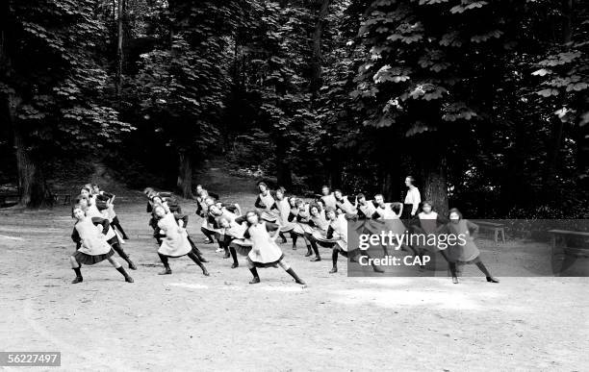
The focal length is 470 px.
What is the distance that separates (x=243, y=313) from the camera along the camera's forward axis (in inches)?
297

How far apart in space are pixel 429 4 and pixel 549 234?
8.36m

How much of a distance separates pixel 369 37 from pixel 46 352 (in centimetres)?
1335

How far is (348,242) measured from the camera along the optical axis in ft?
36.6

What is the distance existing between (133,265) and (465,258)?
7483 mm

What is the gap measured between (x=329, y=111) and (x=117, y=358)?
62.6ft

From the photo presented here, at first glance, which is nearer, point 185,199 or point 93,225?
point 93,225

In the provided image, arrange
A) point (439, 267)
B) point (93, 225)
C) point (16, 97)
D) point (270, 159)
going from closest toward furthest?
point (93, 225) < point (439, 267) < point (16, 97) < point (270, 159)

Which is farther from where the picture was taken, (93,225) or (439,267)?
(439,267)

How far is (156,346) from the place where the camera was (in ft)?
19.7

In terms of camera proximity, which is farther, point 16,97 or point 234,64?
point 234,64

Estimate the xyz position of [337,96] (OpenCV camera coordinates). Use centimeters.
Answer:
(202, -422, 2209)

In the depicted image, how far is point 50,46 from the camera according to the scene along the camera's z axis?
19.9m

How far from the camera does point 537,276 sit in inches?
439

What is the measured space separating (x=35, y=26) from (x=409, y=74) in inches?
598

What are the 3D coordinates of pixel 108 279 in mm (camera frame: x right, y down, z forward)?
(-3976, 1993, 10016)

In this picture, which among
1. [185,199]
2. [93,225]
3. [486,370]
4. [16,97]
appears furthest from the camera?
[185,199]

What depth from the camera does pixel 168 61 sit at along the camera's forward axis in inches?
979

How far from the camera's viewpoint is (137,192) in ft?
94.0

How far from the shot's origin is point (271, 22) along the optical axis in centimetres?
2723

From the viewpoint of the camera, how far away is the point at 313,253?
1409 centimetres

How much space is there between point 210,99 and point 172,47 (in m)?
3.32

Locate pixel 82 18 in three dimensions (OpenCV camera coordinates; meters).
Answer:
(-9.70, -7.65, 21.44)
